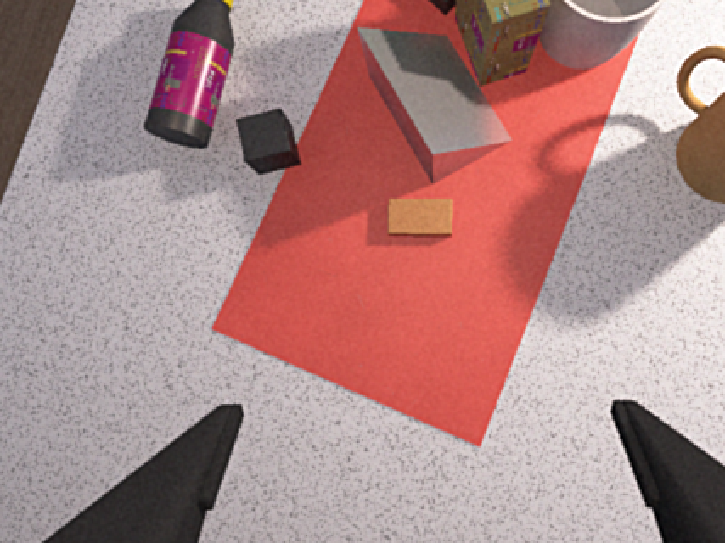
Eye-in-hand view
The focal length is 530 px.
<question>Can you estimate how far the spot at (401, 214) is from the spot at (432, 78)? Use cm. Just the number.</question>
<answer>11</answer>
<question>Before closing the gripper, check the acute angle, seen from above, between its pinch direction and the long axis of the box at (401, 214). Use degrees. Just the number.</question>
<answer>2</answer>
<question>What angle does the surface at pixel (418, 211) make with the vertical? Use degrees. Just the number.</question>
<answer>90</answer>
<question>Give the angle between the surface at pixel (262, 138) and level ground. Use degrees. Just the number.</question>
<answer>0</answer>
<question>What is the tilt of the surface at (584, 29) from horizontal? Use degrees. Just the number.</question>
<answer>89</answer>
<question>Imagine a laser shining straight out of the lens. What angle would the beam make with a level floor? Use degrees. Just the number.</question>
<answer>80</answer>
